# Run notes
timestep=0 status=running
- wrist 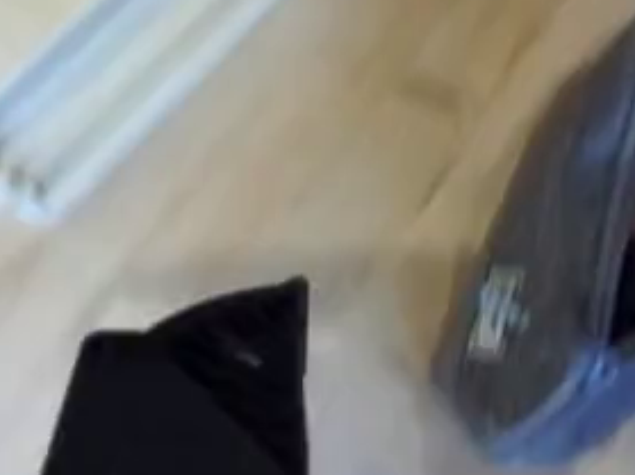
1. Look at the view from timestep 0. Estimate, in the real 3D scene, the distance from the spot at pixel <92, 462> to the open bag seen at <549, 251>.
approximately 0.251m
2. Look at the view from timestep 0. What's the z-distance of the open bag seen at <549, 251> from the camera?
approximately 0.331m
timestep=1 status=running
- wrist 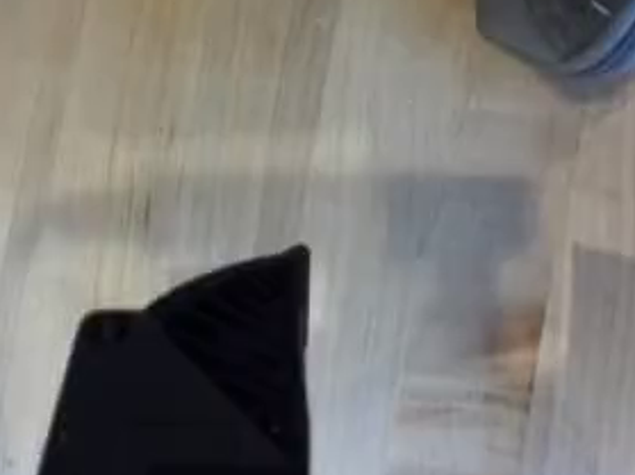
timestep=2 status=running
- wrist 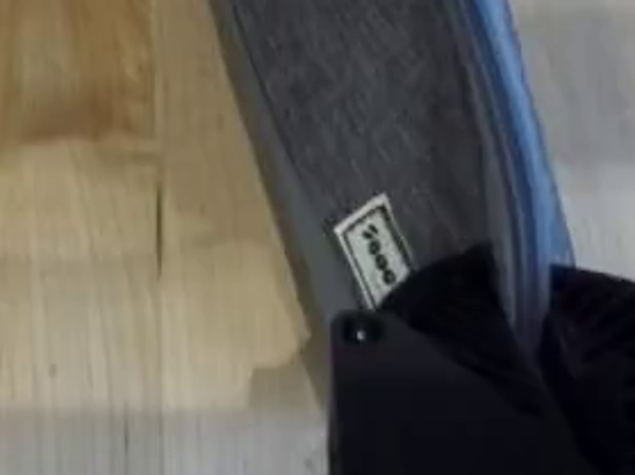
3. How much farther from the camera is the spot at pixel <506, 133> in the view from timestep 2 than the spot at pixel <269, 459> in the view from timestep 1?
0.051m
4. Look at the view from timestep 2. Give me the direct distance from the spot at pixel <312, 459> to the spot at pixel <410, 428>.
approximately 0.150m
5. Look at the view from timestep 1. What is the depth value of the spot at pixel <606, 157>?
approximately 0.295m
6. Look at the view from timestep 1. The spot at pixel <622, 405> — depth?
approximately 0.291m
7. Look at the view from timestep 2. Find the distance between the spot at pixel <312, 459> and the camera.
approximately 0.260m
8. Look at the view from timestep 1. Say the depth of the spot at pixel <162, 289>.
approximately 0.297m
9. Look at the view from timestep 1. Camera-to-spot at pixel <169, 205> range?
approximately 0.298m
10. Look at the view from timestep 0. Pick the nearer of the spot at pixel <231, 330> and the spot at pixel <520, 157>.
the spot at pixel <231, 330>
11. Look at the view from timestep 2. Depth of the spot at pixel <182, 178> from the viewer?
approximately 0.285m
